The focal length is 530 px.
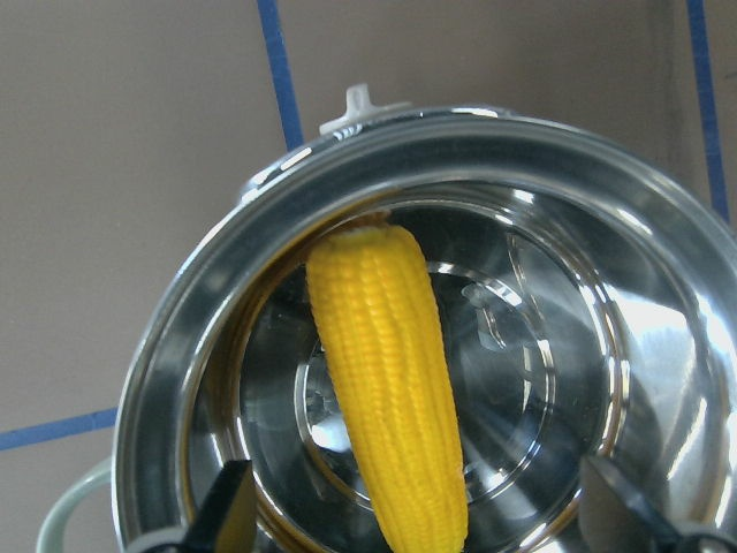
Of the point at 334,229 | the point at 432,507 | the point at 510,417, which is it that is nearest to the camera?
the point at 334,229

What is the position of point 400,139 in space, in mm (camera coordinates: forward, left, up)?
(172, -9, 44)

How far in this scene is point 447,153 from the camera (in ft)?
0.582

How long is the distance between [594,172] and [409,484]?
0.474 feet

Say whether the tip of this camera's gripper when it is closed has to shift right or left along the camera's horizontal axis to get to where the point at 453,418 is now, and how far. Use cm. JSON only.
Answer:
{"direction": "right", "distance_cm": 2.3}

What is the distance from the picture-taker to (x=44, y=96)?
0.933 feet

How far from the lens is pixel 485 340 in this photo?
28.5 cm

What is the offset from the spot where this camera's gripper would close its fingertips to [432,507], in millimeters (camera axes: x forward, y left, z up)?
(69, -14, -41)

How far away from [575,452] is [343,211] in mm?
188

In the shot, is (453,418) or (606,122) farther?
(606,122)

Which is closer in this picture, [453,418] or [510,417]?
[453,418]

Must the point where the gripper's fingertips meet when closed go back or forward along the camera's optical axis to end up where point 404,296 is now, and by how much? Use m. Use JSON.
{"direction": "forward", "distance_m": 0.053}

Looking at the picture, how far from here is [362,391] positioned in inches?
8.62

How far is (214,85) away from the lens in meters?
0.291

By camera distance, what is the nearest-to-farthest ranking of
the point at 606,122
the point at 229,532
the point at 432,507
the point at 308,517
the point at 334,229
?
1. the point at 229,532
2. the point at 334,229
3. the point at 432,507
4. the point at 308,517
5. the point at 606,122

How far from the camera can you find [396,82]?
30.0 centimetres

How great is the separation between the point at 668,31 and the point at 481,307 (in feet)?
0.651

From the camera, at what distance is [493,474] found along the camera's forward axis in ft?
0.942

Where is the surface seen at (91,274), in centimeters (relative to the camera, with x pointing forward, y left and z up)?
(29.7, 15.7, 0.0)

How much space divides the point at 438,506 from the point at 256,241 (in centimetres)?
14.3

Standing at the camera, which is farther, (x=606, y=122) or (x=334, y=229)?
(x=606, y=122)

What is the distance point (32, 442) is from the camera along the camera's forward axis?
0.304m

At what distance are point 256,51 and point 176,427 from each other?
0.208m

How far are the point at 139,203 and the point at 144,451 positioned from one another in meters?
0.168

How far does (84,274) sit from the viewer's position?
29.6 cm

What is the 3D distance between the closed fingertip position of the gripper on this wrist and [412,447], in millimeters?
62

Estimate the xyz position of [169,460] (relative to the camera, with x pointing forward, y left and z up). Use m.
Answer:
(0.175, 0.067, -0.061)
